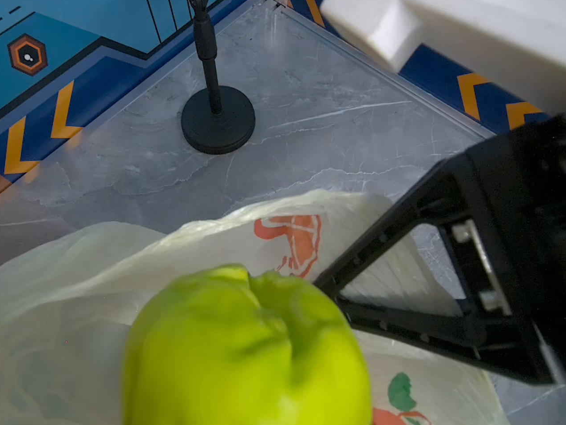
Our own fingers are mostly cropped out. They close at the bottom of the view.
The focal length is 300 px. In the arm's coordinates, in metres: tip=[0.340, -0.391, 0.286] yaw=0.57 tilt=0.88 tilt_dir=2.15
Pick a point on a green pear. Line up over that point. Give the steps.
Green pear: pixel (244, 382)
Spot straight below the gripper: (252, 407)
Gap right in the picture ≈ 0.000 m
Gap up in the picture ≈ 0.007 m
Picture right, in the arm's axes = (cos(yaw), sin(yaw)) = (cos(0.57), sin(0.57)) = (0.842, 0.540)
Picture up, in the arm's axes = (-sin(yaw), cos(yaw)) = (-0.540, 0.842)
Move = gap right × picture right + gap up × picture up = 0.000 × (0.842, 0.540) + 0.007 × (-0.540, 0.842) = (-0.004, 0.006) m
New position = tip + move = (0.340, -0.391) + (-0.004, 0.006) = (0.336, -0.385) m
Distance to move = √((-0.004)² + 0.006²) = 0.007 m
Lined up already (within 0.02 m)? 0.007 < 0.02, so yes
